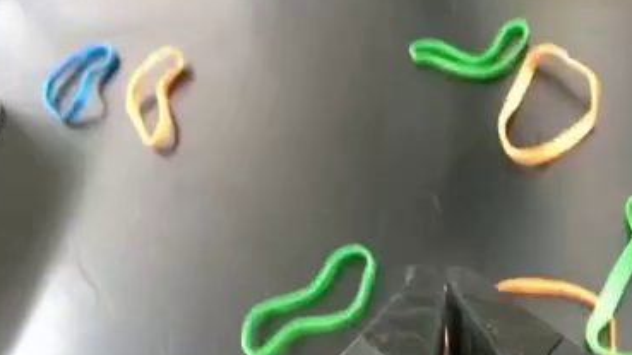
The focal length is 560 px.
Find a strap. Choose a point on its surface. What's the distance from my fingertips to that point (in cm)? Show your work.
Where the fingertips would meet: pixel (445, 290), depth ≈ 11.0 cm
Strap: pixel (543, 153), depth ≈ 27.0 cm
Ahead = object depth - fingertip depth = 27.0 - 11.0 = 16.0 cm
Right of the fingertips ≈ 6.3 cm
Down from the fingertips ≈ -3.9 cm
Distance = √(ahead² + right² + down²) = √(16.0² + 6.3² + (-3.9)²) = 17.6 cm
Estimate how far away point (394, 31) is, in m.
0.341
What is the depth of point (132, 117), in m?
0.355
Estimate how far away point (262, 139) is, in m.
0.325
